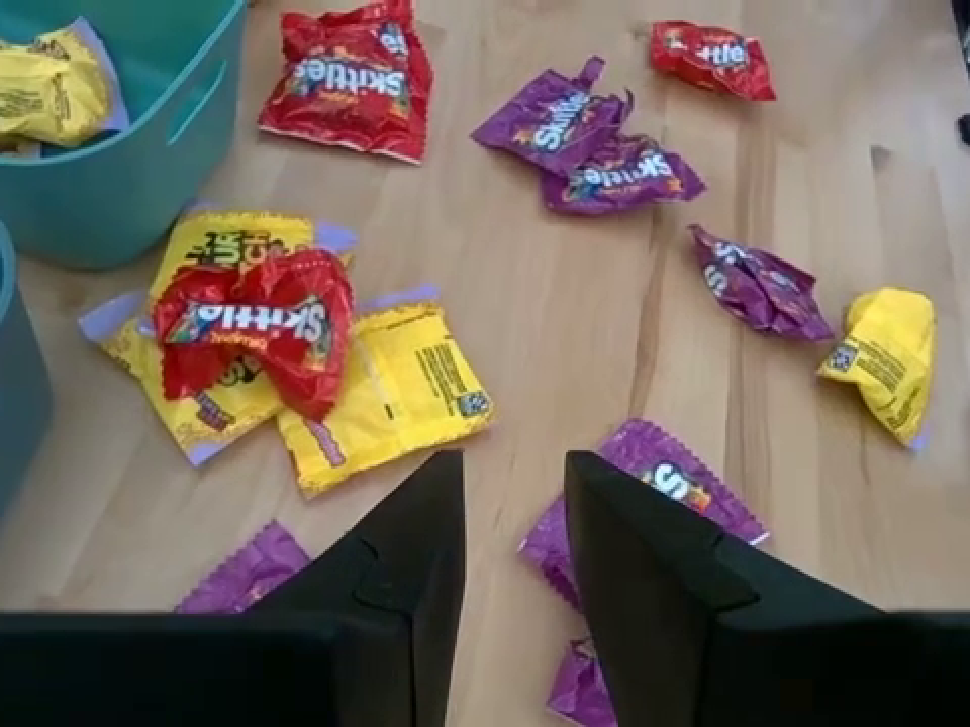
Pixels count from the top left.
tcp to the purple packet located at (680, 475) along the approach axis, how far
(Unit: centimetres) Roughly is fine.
14 cm
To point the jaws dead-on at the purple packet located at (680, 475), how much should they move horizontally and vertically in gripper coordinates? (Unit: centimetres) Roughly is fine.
right 8 cm, then down 8 cm
